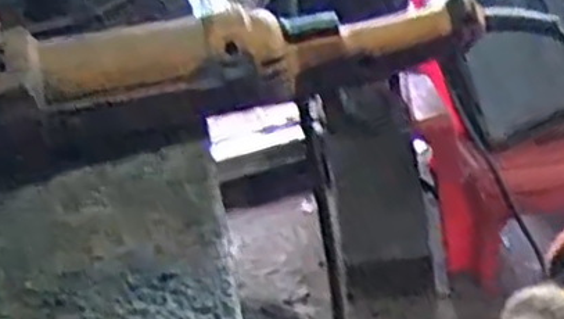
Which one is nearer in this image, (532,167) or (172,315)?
(172,315)

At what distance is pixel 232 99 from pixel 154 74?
0.052 meters

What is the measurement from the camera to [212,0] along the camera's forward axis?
1666 mm

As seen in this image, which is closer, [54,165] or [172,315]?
[172,315]

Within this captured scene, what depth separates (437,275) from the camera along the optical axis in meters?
1.716

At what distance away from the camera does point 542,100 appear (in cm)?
162.9

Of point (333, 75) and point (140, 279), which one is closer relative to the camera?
point (140, 279)

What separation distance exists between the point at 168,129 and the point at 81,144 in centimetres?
5.4

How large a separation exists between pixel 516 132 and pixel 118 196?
48.13 inches

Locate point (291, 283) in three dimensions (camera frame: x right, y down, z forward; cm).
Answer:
(1.7, 22.6, 173.1)

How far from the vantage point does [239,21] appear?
56.1 centimetres

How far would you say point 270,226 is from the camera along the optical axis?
1.809 meters

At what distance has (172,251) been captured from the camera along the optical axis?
19.55 inches

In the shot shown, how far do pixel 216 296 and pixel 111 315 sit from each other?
0.174ft

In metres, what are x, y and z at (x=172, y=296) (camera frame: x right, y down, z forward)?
(-0.054, 0.067, 0.463)

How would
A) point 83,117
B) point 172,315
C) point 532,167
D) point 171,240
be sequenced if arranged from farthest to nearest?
point 532,167
point 83,117
point 171,240
point 172,315

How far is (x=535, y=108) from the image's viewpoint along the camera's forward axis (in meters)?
1.633

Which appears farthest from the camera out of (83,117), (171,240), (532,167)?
(532,167)

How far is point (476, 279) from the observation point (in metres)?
1.733

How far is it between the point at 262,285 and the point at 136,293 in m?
1.241

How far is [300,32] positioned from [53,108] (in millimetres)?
158

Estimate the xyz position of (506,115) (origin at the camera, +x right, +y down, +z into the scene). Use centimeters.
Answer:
(38.2, -7.4, 162.5)

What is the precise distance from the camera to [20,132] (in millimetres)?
546
